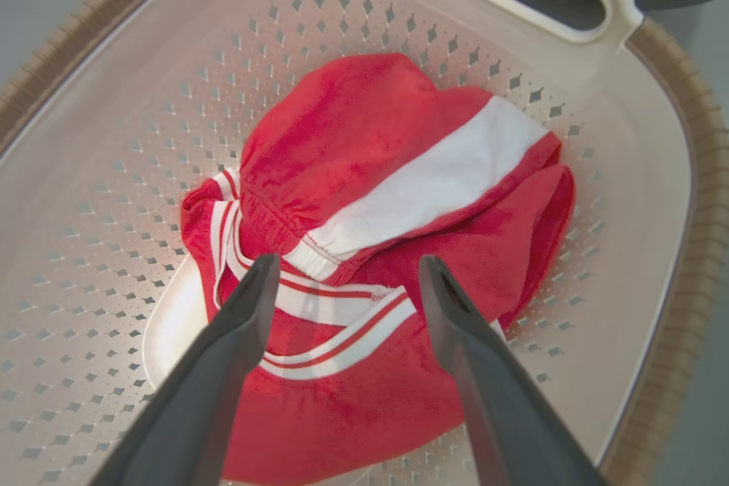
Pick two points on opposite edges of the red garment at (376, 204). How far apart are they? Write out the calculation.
Physical span ≈ 21.2 cm
Edges: (352, 57), (418, 446)
Apparent span = √((418 - 352)² + (446 - 57)²) = 395 px
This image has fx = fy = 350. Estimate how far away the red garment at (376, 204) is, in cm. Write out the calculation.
Depth = focal length · physical span / apparent span = 350 · 21.2 / 395 = 18.8 cm
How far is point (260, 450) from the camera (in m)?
0.186
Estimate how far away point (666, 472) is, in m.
0.246
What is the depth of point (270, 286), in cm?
9.7
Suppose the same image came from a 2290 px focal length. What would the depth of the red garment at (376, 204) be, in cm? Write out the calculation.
Depth = focal length · physical span / apparent span = 2290 · 21.2 / 395 = 122.9 cm
